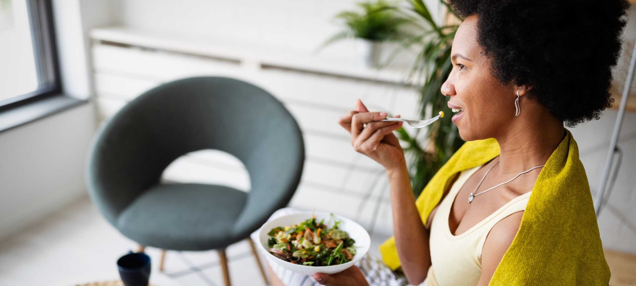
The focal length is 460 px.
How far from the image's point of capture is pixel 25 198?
7.27ft

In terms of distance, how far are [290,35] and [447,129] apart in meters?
1.14

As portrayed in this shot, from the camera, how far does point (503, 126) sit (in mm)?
882

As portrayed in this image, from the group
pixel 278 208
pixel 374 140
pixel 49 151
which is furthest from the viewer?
pixel 49 151

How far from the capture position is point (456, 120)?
930 mm

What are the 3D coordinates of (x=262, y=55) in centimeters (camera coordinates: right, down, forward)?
(-28, -44, 229)

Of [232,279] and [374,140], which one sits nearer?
[374,140]

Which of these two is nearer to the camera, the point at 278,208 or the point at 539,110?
the point at 539,110

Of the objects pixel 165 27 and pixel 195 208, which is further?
pixel 165 27

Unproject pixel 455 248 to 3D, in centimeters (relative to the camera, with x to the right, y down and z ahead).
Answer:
(29, 22, 97)

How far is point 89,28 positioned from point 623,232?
2.91 metres

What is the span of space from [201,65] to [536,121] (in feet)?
6.25

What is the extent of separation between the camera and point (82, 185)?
8.54ft

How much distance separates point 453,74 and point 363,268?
22.7 inches

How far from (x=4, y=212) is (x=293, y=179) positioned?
147cm

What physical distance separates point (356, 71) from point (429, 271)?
1.19 metres

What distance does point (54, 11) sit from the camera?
2441 millimetres

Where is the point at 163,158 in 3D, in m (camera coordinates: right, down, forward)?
(-0.63, 0.06, 1.87)

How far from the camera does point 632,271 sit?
2014mm

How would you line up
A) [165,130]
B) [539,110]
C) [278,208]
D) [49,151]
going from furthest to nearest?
[49,151] > [165,130] > [278,208] > [539,110]

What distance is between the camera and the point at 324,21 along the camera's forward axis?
2395mm

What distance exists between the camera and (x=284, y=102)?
7.71ft

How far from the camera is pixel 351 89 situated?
7.17ft
